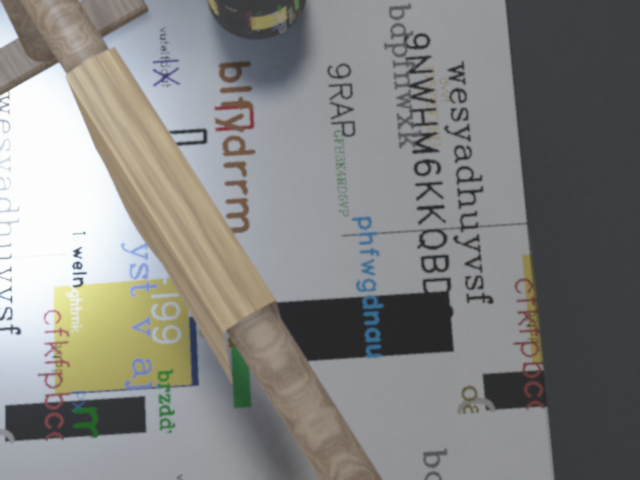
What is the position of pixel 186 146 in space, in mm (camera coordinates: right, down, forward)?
(-96, -67, 1322)

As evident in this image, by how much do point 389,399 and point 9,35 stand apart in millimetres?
390

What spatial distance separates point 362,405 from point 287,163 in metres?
0.18

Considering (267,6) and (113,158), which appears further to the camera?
(267,6)

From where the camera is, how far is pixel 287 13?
131.4 centimetres

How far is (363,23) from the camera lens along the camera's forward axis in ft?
4.41

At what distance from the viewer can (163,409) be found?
126.7cm

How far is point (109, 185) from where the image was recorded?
131.5cm

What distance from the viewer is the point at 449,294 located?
4.212 ft

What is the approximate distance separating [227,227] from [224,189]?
0.34 m

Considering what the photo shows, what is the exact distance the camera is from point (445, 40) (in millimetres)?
1339

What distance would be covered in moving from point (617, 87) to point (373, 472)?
1200mm

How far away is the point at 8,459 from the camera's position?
1.26m

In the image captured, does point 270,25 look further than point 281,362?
Yes

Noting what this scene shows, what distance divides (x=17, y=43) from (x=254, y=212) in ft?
0.71

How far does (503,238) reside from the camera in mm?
1294

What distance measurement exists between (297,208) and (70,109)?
0.599 feet

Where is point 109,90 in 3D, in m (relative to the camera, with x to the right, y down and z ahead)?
(-0.115, -0.082, 1.001)

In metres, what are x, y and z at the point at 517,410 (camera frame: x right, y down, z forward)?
(0.135, 0.117, 1.259)

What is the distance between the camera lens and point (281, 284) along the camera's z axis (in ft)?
4.23
